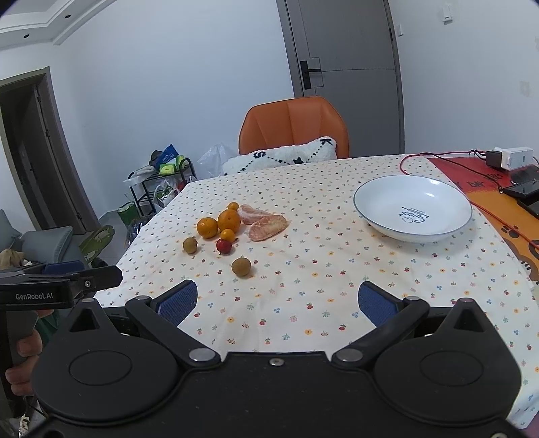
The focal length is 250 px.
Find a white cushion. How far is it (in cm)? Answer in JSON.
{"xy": [320, 149], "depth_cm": 99.3}
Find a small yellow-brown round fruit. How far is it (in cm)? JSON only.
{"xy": [240, 265], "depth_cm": 34.1}
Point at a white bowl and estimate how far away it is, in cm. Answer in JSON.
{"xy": [407, 207], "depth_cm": 41.0}
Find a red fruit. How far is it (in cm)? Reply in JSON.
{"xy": [223, 245], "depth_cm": 39.2}
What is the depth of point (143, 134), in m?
2.036
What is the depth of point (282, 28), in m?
1.496
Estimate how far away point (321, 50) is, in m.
1.574
